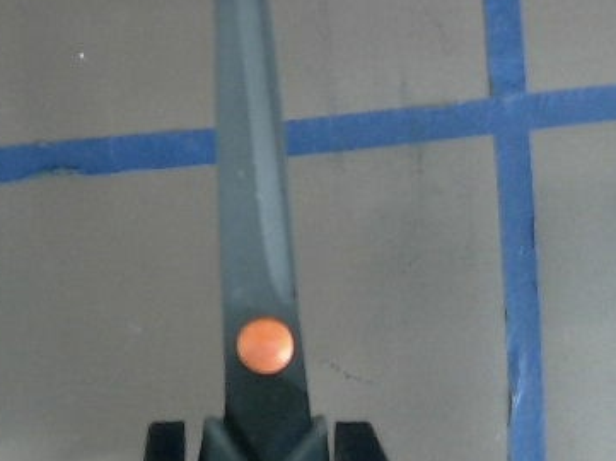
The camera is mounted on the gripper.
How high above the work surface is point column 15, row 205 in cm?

~0 centimetres

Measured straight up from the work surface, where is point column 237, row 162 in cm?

~7 centimetres

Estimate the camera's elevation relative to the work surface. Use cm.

~22 centimetres

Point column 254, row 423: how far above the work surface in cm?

~8 centimetres

